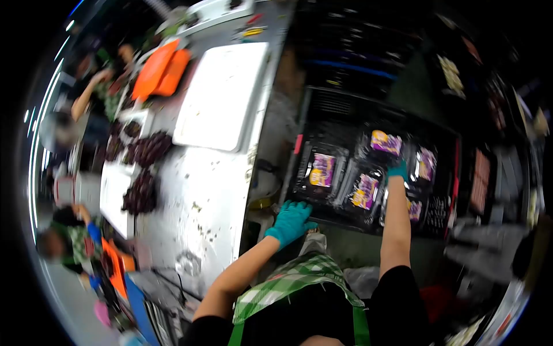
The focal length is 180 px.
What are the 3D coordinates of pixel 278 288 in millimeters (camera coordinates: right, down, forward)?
(-14, 162, 222)

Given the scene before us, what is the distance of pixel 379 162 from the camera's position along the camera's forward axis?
1.920 feet

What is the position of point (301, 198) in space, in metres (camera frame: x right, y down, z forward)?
(0.047, 0.075, 0.632)

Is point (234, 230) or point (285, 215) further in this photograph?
point (234, 230)

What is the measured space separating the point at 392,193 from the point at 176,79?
3.124 feet

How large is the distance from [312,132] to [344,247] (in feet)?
3.096

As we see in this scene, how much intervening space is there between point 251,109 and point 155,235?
2.197 ft

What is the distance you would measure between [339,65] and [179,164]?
1488 mm

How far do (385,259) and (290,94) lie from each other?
3.403 ft

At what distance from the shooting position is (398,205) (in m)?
0.370

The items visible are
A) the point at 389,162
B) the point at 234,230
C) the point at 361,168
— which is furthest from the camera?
the point at 361,168

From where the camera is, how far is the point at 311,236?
119.6 cm

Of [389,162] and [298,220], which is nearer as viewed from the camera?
[298,220]

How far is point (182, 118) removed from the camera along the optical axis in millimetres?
562

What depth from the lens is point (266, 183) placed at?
38.76 inches

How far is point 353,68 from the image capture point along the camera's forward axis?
126.3 cm

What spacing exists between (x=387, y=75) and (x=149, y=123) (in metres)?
1.725

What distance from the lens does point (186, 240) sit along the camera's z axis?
55.0 centimetres

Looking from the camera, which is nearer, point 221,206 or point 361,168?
point 221,206

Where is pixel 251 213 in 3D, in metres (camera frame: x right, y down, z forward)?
(-0.236, 0.231, 1.097)

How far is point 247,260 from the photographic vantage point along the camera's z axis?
0.336m

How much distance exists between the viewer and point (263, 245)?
1.217 feet

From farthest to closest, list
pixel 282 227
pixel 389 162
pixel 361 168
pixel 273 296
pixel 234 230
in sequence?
pixel 361 168
pixel 389 162
pixel 234 230
pixel 282 227
pixel 273 296
